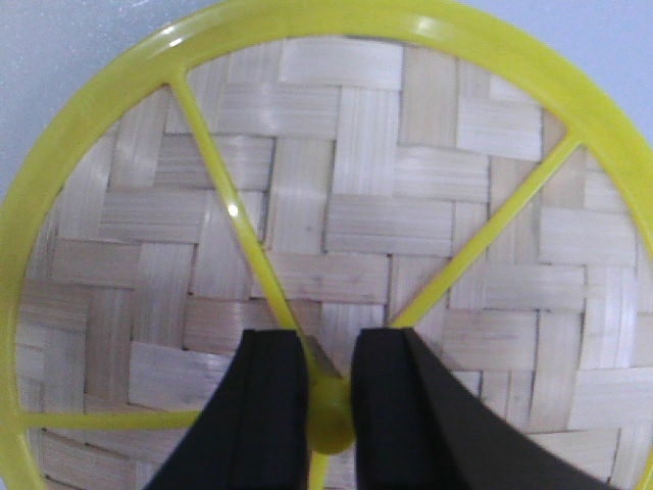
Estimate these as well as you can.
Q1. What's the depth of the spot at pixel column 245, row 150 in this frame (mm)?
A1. I'd say 127 mm.

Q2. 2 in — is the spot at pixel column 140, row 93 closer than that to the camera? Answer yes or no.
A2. No

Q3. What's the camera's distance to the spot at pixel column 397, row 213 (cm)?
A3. Close to 13 cm.

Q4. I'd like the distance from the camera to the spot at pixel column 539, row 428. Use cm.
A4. I'd estimate 13 cm.

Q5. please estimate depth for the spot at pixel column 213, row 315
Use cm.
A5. Depth: 13 cm.

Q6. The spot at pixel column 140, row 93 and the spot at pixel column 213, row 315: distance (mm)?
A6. roughly 60 mm

